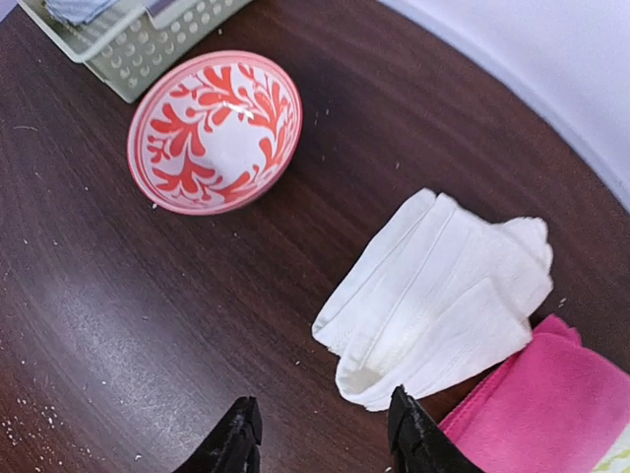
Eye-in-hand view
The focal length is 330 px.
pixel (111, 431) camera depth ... 204 mm
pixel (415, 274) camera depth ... 183 mm
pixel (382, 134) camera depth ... 246 mm
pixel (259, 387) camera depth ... 212 mm
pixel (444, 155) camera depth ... 242 mm
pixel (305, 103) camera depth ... 253 mm
